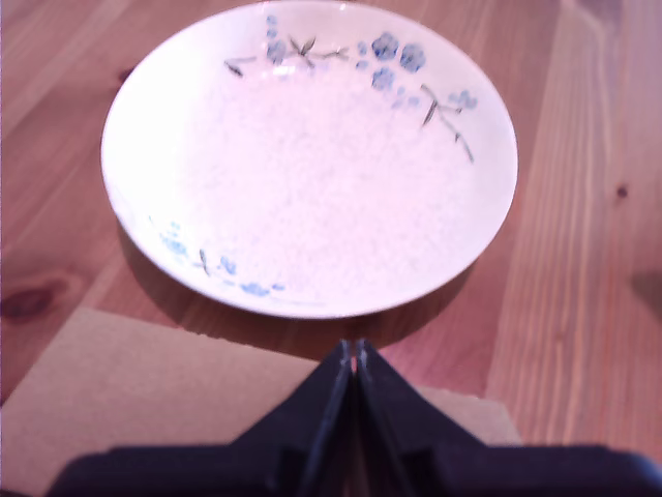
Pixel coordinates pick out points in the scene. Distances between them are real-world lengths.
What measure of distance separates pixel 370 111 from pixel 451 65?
50 millimetres

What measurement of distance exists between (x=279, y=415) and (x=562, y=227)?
212mm

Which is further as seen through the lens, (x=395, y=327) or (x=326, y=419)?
(x=395, y=327)

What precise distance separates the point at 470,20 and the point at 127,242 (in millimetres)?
272

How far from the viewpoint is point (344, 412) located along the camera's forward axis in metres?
0.11

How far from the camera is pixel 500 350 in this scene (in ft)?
0.71

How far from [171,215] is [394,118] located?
0.448 ft

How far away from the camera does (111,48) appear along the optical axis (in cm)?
29.7

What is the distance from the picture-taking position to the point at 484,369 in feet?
0.69

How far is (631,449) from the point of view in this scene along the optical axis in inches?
7.80

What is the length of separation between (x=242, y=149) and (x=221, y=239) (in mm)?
60

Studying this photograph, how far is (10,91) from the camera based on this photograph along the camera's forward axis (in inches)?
10.82

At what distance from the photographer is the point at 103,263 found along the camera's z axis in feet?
0.74

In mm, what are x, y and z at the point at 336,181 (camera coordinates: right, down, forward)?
(-1, -39, 250)

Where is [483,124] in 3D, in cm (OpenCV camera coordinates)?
(7.5, -6.7, 24.2)

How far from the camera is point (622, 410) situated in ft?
0.68

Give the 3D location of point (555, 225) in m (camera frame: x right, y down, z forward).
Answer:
(0.116, -0.015, 0.251)

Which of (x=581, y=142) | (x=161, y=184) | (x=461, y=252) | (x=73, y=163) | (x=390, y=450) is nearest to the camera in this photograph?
(x=390, y=450)

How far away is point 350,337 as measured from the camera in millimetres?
214

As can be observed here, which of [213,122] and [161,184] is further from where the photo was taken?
[213,122]

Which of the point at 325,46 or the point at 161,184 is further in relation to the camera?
the point at 325,46

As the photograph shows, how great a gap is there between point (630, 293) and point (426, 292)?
12.0 cm

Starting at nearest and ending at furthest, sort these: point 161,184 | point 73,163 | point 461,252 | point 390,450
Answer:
point 390,450
point 461,252
point 161,184
point 73,163
